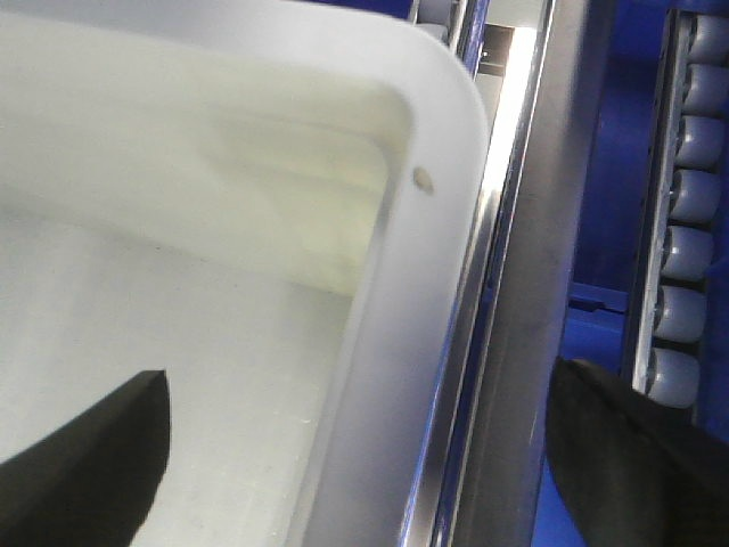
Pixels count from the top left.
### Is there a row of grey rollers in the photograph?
Yes, there is.

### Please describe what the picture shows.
The picture shows a corner of a pale, smooth-rimmed container beside metal rails and a row of grey rollers, with blue surfaces behind and dark gripper fingers at the lower edges.

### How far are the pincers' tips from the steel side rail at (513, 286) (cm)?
approx. 18.0 cm

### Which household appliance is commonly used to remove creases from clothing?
An iron.

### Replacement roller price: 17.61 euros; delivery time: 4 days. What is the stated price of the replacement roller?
The replacement roller is priced at 17.61 euros.

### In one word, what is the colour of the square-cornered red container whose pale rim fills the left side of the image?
White.

